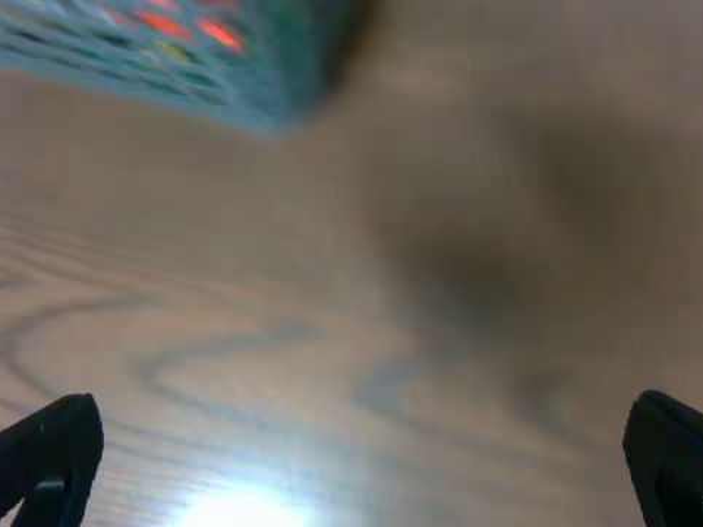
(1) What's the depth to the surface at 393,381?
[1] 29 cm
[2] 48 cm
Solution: 1
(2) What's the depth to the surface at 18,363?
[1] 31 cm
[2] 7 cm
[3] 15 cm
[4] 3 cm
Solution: 1
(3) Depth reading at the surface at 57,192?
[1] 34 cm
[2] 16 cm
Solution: 1
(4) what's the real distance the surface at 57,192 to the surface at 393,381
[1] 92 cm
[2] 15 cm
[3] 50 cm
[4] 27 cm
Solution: 4
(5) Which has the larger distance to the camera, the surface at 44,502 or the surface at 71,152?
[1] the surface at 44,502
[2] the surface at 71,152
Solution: 2
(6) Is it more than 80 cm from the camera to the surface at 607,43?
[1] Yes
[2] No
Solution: 2
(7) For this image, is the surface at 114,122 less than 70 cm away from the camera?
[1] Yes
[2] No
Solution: 1
